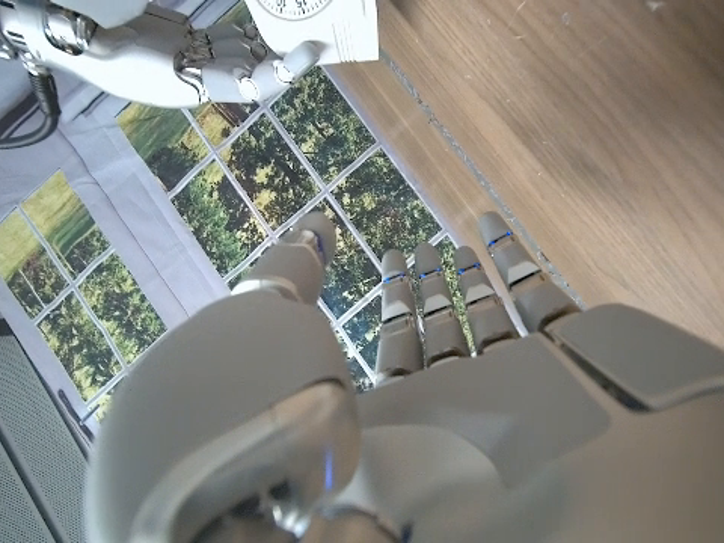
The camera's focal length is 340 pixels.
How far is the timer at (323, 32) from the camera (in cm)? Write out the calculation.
Physical size ≈ 8.4 cm
Opposite edges: (260, 32), (377, 32)
Size in pixels = 377 − 260 = 117 px
Depth = focal length × physical size / size in pixels = 340 × 8.4 / 117 = 24.4 cm
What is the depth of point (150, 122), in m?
0.682
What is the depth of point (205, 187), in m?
0.670
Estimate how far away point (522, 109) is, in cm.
21.2
